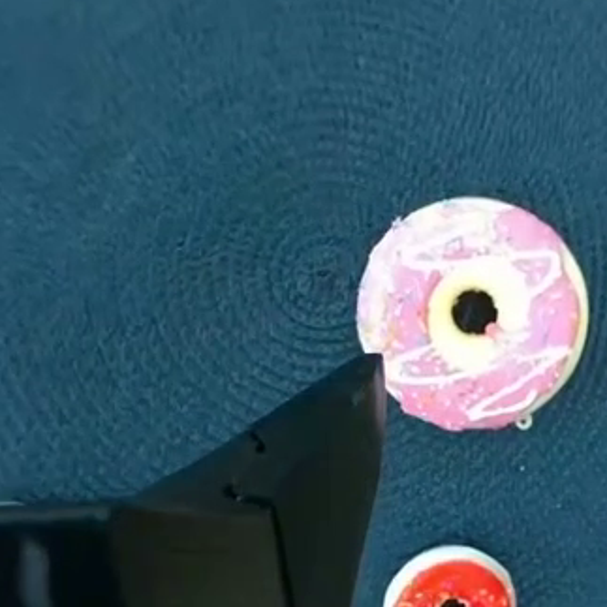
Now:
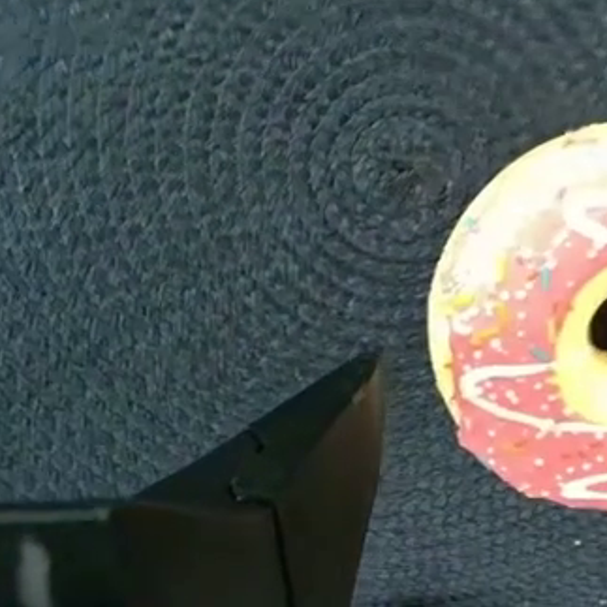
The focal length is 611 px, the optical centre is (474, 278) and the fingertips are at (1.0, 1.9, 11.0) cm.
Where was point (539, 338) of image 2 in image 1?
[417, 332]
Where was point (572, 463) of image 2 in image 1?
[466, 397]
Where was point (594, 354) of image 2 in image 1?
[459, 333]
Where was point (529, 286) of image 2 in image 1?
[400, 306]
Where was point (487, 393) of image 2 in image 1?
[402, 373]
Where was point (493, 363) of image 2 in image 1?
[398, 355]
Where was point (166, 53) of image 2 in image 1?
[179, 258]
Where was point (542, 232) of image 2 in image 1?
[395, 276]
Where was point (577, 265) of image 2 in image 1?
[422, 287]
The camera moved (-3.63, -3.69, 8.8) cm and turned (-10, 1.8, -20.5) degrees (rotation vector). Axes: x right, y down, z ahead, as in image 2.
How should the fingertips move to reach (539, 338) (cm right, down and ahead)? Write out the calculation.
Match in image 1: (417, 332)
Lens distortion: small
Without the rotation = (417, 332) rotated by (10, -1.8, 20.5) degrees = (401, 200)
Shift in x = 401 - 539 = -138 px
Pixels from centre = 401 - 474 = -73 px
Depth = (focal length * move right - pixels from centre * move ahead) / shift = (611 * (-3.63) - (-73) * 8.8) / (-138) = (-2217.93 - (-642.4)) / (-138) = -1575.53 / (-138) = 11.4 cm
Right of the camera = (x - centre x) * depth / focal length = (539 - 474) * 11.4 / 611 = 1.2 cm
Down from the camera = (y - centre y) * depth / focal length = (338 - 278) * 11.4 / 611 = 1.1 cm
From the fingertips = (right, down, depth) - fingertips = (1.2, 1.1, 11.4) - (1.0, 1.9, 11.0) = (0.2, -0.8, 0.4) cm
Would closing now pinch that exact spot? maybe
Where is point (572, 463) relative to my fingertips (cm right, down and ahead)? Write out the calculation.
Match in image 1: (466, 397)
Lens distortion: small
Without the rotation = (466, 397) rotated by (10, -1.8, 20.5) degrees = (426, 278)
Shift in y = 278 - 463 = -185 px
Pixels from centre = 278 - 278 = 0 px
Depth = (focal length * move down - pixels from centre * move ahead) / shift = (611 * (-3.69) - 0 * 8.8) / (-185) = (-2254.59 - 0) / (-185) = -2254.59 / (-185) = 12.2 cm
Right of the camera = (x - centre x) * depth / focal length = (572 - 474) * 12.2 / 611 = 2.0 cm
Down from the camera = (y - centre y) * depth / focal length = (463 - 278) * 12.2 / 611 = 3.7 cm
From the fingertips = (right, down, depth) - fingertips = (2.0, 3.7, 12.2) - (1.0, 1.9, 11.0) = (1.0, 1.8, 1.2) cm
Would closing now pinch that exact spot? no
